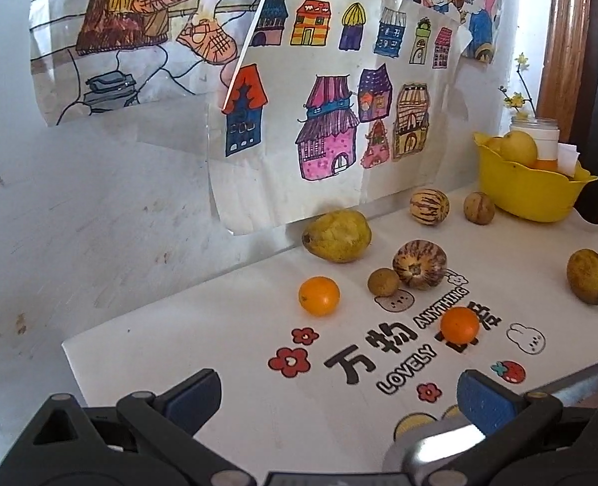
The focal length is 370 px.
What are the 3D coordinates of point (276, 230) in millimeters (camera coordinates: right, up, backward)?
(-23, 13, -391)

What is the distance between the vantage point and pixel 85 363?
254 millimetres

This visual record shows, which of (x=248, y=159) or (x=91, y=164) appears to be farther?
(x=248, y=159)

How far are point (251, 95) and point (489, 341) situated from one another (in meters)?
0.301

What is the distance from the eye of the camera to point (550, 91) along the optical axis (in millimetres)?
525

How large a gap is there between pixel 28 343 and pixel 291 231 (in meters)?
0.291

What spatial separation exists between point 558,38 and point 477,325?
0.575m

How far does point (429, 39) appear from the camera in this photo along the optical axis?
16.06 inches

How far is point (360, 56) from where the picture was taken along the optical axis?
35.6 cm

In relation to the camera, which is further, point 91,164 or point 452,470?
point 91,164

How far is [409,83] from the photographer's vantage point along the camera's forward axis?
0.421 metres

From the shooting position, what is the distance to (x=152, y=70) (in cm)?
24.9

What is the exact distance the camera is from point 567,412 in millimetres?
71

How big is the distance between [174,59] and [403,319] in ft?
0.959

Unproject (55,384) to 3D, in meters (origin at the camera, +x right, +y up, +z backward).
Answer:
(-0.239, -0.126, -0.282)

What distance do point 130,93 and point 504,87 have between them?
583mm

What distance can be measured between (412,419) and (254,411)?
108 millimetres

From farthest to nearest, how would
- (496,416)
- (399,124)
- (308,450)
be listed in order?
1. (399,124)
2. (308,450)
3. (496,416)

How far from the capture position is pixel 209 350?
278mm

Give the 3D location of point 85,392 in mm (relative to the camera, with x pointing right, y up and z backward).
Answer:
(-165, -106, -232)

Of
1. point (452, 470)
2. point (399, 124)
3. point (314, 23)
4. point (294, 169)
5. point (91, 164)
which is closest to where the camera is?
point (452, 470)

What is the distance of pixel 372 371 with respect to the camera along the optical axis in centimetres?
26.3

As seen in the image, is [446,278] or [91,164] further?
[446,278]
